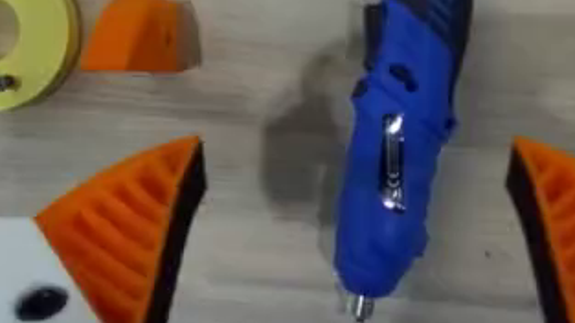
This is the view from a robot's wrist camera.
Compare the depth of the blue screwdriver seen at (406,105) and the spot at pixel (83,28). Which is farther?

the spot at pixel (83,28)

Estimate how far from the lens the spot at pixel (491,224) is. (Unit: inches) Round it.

15 inches

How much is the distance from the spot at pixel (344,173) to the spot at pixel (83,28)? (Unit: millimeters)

166 millimeters

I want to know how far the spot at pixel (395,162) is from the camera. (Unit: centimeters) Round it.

33 centimeters

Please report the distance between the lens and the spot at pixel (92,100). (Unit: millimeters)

384 millimeters

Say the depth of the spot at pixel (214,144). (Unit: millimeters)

381 millimeters

